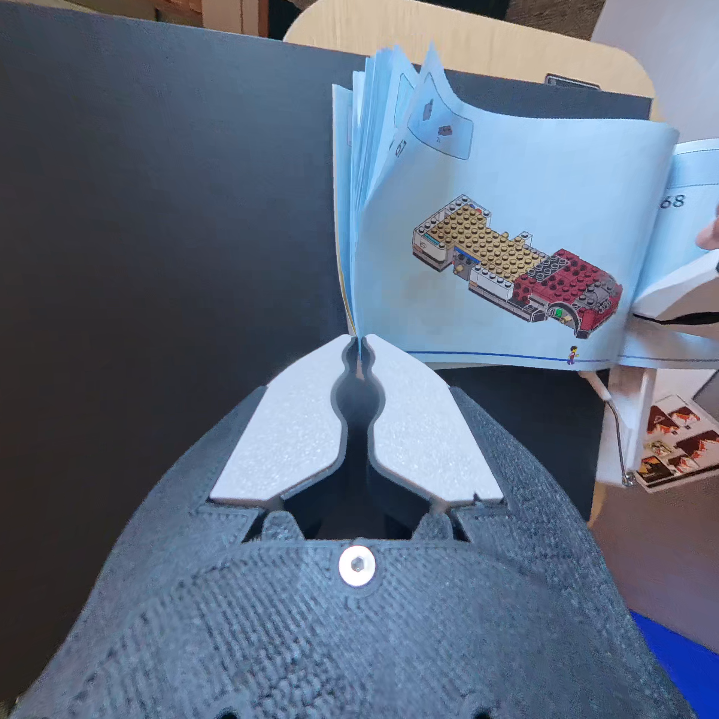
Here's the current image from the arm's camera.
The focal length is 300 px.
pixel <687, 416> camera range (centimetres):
29.9
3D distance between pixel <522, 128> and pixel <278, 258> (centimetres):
13.5
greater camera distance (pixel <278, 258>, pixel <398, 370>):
pixel <278, 258>
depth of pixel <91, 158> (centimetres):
11.1
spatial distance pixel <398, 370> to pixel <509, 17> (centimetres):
178.0
